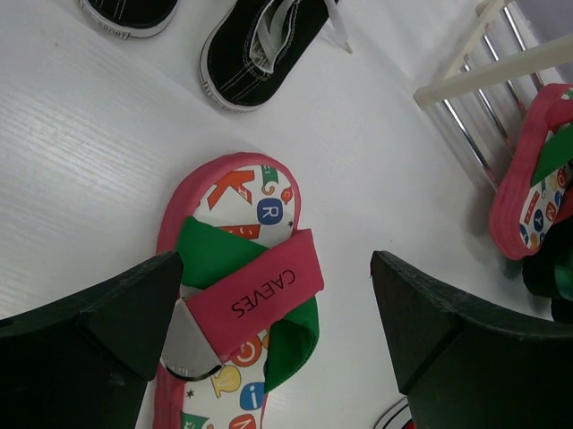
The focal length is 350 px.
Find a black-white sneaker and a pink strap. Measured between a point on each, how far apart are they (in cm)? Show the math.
Black-white sneaker: at (253, 48), depth ~ 23.5 cm
Pink strap: at (242, 306), depth ~ 22.4 cm
Difference across the image ~ 17.1 cm
Depth difference = 23.5 - 22.4 = 1.1 cm
Distance = sqrt(difference across the image**2 + depth difference**2) = sqrt(17.1**2 + 1.1**2) = 17.1 cm
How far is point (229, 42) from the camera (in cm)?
23.8
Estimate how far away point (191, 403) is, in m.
0.25
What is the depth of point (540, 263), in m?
0.44
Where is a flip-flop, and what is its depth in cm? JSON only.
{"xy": [257, 274], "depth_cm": 23.1}
